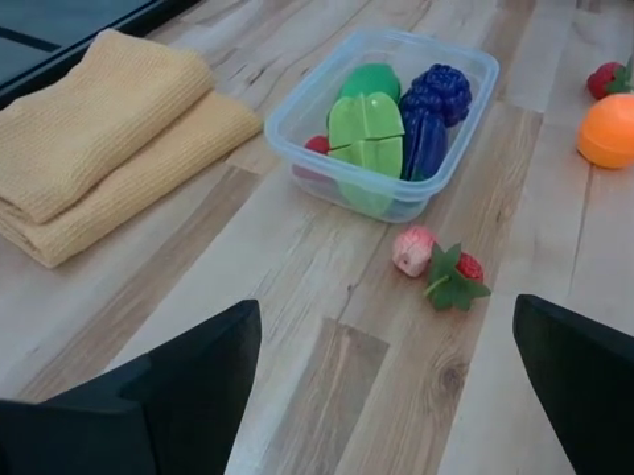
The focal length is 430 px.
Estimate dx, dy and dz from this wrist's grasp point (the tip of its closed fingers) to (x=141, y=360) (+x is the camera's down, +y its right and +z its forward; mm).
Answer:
(1, -47, -35)

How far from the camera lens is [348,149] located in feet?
0.895

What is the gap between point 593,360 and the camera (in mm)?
73

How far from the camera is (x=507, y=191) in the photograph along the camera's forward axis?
1.000ft

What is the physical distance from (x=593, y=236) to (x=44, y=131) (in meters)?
0.387

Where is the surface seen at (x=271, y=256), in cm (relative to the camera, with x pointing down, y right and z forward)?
(1.2, -2.9, 27.5)

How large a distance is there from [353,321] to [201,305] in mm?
89

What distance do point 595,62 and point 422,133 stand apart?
10.43 inches

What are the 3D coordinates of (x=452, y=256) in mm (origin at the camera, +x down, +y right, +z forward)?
(11, 75, 231)

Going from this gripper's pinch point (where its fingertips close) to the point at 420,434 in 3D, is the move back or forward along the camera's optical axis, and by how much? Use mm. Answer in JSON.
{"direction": "forward", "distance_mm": 96}

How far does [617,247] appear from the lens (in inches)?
10.65

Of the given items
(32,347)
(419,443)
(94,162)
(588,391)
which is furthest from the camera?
(94,162)

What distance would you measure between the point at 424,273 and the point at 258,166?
150 millimetres

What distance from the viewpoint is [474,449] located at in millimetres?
199

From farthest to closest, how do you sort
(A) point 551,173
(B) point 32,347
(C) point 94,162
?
(A) point 551,173 > (C) point 94,162 > (B) point 32,347

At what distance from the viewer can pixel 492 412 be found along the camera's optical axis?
0.209m

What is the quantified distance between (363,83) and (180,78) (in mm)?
144

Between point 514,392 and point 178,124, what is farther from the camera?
point 178,124

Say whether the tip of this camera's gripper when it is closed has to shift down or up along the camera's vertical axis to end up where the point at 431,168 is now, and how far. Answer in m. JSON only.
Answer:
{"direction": "up", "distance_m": 0.067}

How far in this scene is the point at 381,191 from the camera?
9.80 inches

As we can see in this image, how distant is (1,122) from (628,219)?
0.440 m

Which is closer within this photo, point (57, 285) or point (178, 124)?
point (57, 285)

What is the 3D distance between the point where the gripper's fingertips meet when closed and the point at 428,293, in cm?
14.2

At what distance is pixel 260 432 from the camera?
0.209 m

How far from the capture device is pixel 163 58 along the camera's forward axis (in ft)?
1.159

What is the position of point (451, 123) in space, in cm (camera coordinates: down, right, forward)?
(-8.9, 10.4, 32.7)
